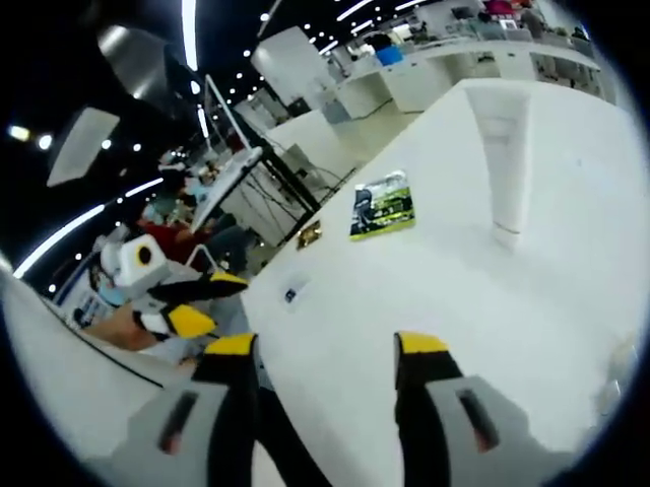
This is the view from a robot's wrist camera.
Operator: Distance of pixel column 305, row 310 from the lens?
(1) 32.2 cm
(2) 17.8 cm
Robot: 1
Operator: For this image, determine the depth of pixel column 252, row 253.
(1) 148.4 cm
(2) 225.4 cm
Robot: 2
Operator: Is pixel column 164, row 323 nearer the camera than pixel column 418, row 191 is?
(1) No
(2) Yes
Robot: 2
